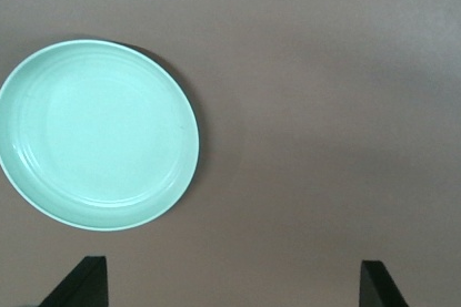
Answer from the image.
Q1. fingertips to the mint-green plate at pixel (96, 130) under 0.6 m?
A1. Yes

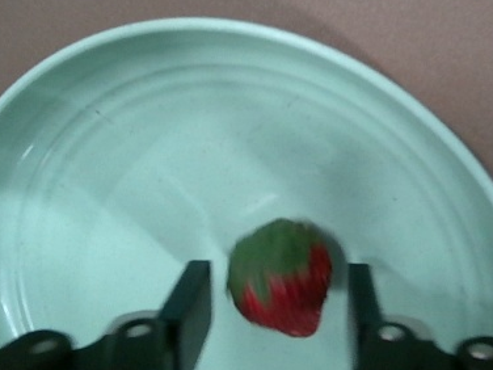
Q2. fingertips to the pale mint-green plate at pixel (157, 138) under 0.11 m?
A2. Yes

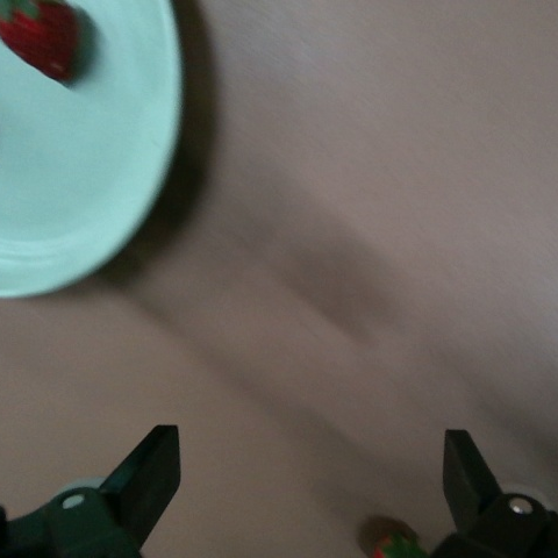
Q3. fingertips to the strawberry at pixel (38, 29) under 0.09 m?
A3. No

